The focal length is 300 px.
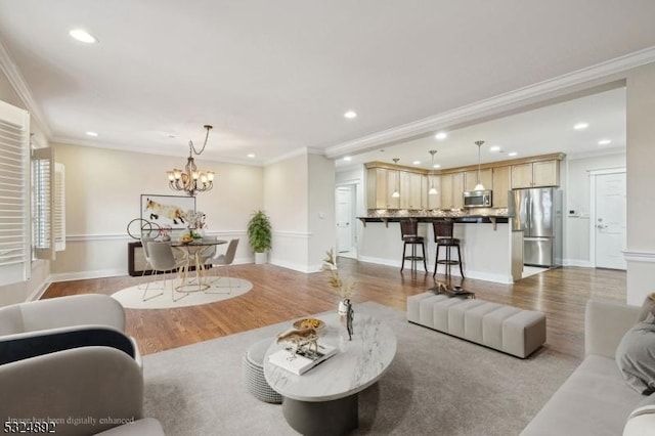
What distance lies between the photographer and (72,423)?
997mm

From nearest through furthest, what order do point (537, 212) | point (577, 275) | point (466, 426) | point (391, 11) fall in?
point (466, 426) < point (391, 11) < point (577, 275) < point (537, 212)

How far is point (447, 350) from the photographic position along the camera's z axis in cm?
258

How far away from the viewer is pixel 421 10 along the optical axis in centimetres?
205

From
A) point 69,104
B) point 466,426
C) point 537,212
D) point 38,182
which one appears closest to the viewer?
point 466,426

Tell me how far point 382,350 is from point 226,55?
105 inches

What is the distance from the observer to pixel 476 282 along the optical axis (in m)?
5.12

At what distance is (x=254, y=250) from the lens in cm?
724

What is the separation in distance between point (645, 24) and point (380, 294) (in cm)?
377

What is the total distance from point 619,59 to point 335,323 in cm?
339

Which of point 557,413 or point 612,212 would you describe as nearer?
point 557,413

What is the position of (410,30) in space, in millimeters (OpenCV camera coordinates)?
(633, -1425, 2275)

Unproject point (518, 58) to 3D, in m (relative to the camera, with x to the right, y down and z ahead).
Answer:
(1.71, -1.43, 2.69)

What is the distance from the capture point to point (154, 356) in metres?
2.52

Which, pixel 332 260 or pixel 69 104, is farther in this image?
pixel 69 104

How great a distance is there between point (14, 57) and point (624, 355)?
15.9 feet

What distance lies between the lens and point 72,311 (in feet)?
5.60

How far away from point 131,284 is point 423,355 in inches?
195

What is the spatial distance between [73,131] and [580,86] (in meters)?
7.03

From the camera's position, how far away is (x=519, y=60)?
2.72 metres

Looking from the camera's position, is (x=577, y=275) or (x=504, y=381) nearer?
(x=504, y=381)

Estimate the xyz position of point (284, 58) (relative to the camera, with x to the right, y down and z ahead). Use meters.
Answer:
(-0.39, -1.43, 2.69)

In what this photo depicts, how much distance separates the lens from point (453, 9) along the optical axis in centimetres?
204
